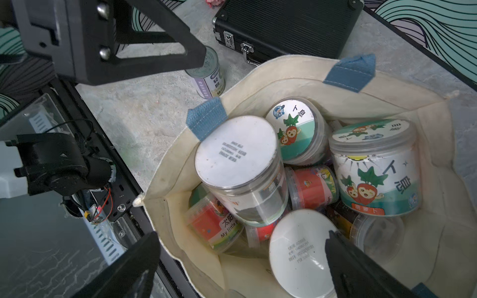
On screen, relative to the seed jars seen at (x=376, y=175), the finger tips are lower.
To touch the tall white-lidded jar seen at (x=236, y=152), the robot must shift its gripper 0.01 meters to the left, 0.01 meters up and 0.08 meters forward.
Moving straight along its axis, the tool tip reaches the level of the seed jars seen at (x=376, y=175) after 0.09 meters.
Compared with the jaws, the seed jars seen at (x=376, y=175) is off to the right.
